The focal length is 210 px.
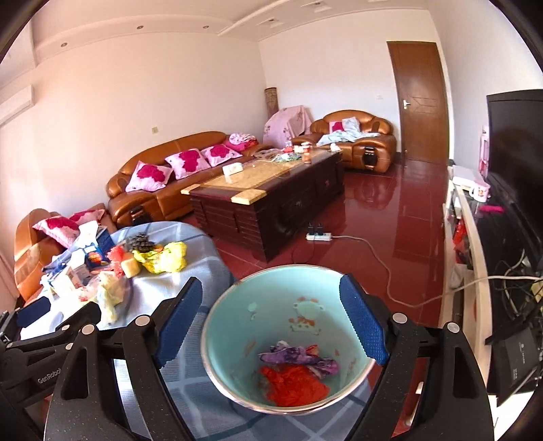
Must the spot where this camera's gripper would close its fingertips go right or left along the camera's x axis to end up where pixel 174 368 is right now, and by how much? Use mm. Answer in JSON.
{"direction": "left", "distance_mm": 108}

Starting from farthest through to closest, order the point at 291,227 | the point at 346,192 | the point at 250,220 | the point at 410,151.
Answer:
the point at 410,151 → the point at 346,192 → the point at 291,227 → the point at 250,220

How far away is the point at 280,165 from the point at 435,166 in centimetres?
269.9

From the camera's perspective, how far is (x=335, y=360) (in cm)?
32.7

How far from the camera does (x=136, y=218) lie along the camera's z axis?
1715 mm

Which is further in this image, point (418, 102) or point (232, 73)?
point (232, 73)

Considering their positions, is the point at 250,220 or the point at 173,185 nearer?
the point at 250,220

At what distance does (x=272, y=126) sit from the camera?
11.621 feet

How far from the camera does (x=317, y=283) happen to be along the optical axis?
313 millimetres

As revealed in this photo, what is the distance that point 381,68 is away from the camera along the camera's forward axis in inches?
92.95

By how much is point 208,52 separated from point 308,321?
4156 millimetres

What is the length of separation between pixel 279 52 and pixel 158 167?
3435 millimetres

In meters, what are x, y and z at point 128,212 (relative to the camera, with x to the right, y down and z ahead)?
(-1.315, -0.093, 1.658)

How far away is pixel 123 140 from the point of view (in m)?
2.158

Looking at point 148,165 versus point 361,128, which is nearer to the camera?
point 148,165

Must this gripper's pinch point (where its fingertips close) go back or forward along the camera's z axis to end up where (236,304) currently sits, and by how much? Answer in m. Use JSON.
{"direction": "forward", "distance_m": 0.170}

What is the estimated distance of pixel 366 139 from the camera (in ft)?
7.411

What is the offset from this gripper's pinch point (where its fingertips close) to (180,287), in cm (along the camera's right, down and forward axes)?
(-13.5, 6.1, 15.7)

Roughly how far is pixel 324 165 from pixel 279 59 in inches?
133.77

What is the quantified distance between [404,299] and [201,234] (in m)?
0.948

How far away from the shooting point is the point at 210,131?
2943mm

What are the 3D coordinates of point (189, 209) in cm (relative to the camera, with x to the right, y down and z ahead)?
(-84.4, -13.7, 212.2)

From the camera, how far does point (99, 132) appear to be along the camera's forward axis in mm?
1858

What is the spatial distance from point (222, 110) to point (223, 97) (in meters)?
0.269

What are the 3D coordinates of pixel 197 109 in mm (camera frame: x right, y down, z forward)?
(-1151, -1823, 2884)

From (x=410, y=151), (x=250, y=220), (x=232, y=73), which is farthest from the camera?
(x=232, y=73)

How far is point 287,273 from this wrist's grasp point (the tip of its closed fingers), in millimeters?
198
